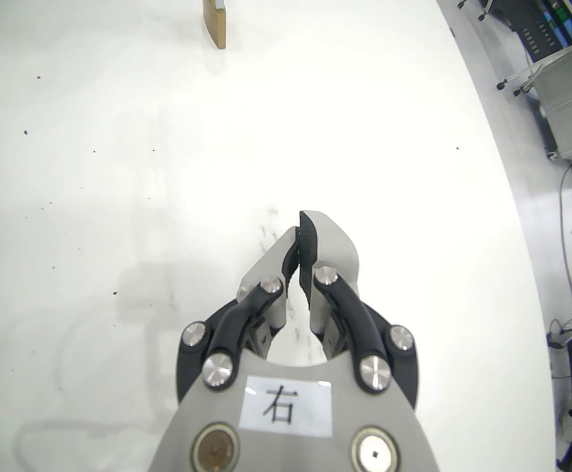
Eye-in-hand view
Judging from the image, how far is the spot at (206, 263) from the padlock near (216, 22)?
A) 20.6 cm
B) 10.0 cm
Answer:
A
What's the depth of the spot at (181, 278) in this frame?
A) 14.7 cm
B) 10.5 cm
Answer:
A
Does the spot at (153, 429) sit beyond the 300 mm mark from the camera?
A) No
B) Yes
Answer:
A
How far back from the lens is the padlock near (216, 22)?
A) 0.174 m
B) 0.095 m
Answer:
A
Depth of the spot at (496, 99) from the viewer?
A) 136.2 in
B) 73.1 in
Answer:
B
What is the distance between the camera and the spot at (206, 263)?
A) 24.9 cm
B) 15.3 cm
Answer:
B
